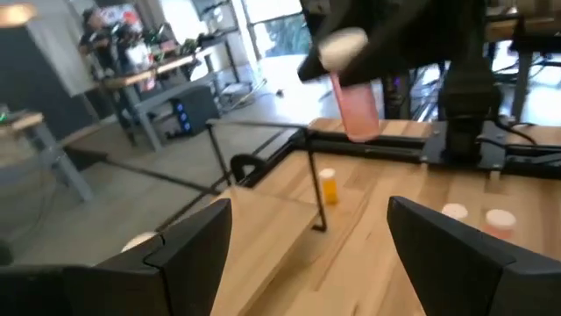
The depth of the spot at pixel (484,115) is 45 centimeters.
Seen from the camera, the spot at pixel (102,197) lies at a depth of 268 centimeters.
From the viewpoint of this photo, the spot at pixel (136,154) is 344 centimeters away.
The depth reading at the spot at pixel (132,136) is 392 centimeters.
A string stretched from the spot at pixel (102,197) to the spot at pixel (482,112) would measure 305 centimeters.
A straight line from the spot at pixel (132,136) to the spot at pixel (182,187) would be 197 centimeters long.
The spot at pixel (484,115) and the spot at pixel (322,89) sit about 347 centimeters from each other.
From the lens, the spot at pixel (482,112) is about 44 centimeters away.
